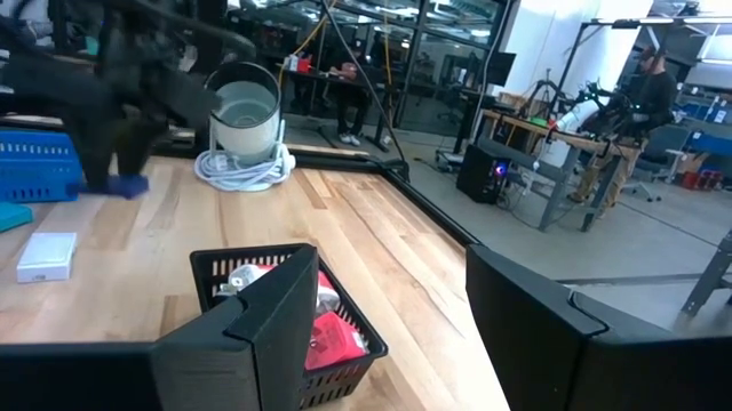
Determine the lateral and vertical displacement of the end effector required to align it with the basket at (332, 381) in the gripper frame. Shift 1.3in to the left and 5.8in down.
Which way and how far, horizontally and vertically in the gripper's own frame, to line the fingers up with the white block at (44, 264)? The gripper should go 11.5in to the left and 4.2in down.
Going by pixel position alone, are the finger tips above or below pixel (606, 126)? The finger tips appear below pixel (606, 126) in the picture.
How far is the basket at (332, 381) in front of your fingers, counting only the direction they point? 3.9in from the fingertips.
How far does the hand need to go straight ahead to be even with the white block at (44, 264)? Around 7.4in forward.
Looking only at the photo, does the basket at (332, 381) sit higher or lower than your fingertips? The basket at (332, 381) is lower in the photo.
